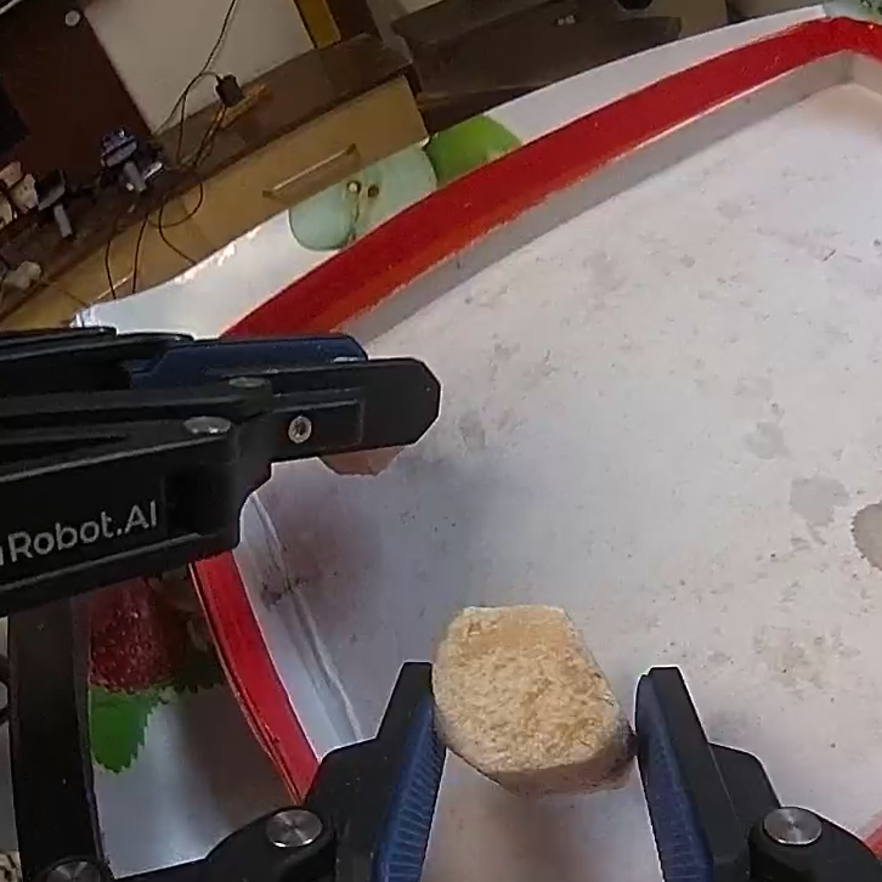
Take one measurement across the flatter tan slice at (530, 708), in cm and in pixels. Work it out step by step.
Physical span ≈ 3.2 cm
Endpoints: (527, 606), (534, 795)
Span in pixels = √((534 - 527)² + (795 - 606)²) = 189 px
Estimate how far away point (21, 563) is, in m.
0.074
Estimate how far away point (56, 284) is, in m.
1.364
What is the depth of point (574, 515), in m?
0.175
